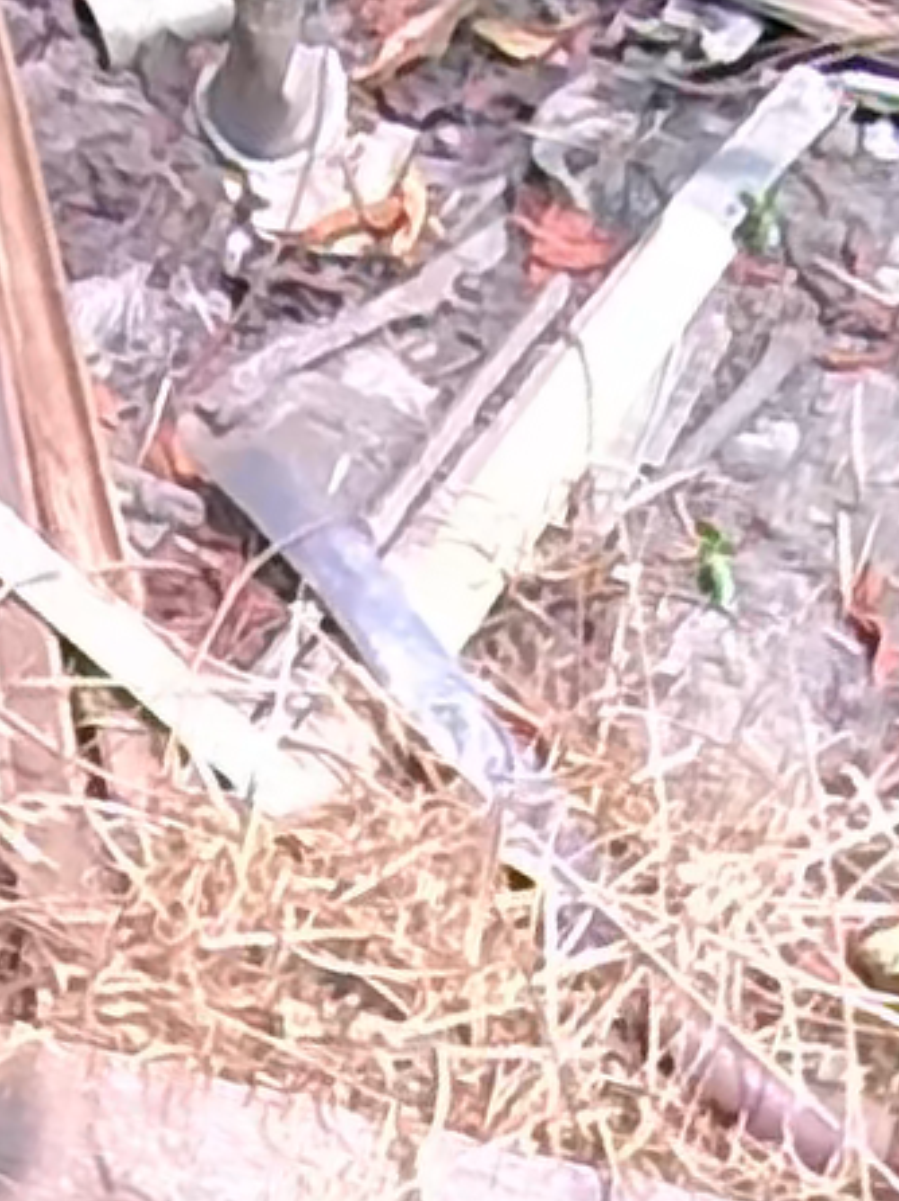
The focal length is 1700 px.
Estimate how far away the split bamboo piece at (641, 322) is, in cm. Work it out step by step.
Edge pixels: (819, 74), (419, 608)
Actual span ≈ 31.1 cm
Span in pixels = √((819 − 419)² + (608 − 74)²) = 667 px
Depth = focal length × actual span / span in pixels = 1700 × 31.1 / 667 = 79.3 cm
